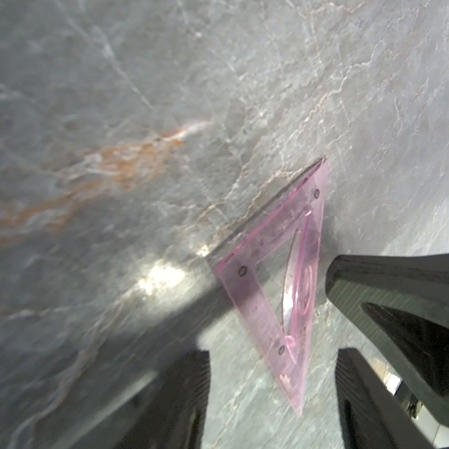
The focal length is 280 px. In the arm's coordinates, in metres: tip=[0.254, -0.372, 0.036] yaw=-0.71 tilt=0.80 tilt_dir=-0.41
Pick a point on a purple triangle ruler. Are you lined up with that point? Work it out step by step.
Purple triangle ruler: pixel (287, 221)
Where the gripper would land if it went straight down: (236, 337)
Gap right in the image ≈ 0.027 m
Gap up in the image ≈ 0.039 m
Image right, in the arm's axes = (cos(yaw), sin(yaw)) = (cos(-0.71), sin(-0.71)) = (0.758, -0.652)
Image up, in the arm's axes = (-sin(yaw), cos(yaw)) = (0.652, 0.758)
Move = gap right × image right + gap up × image up = 0.027 × (0.758, -0.652) + 0.039 × (0.652, 0.758) = (0.046, 0.012) m
Goal = tip + move = (0.254, -0.372) + (0.046, 0.012) = (0.300, -0.360) m
Length of the move = √(0.046² + 0.012²) = 0.048 m
Lined up (within 0.02 m)? 0.048 ≥ 0.02, so no
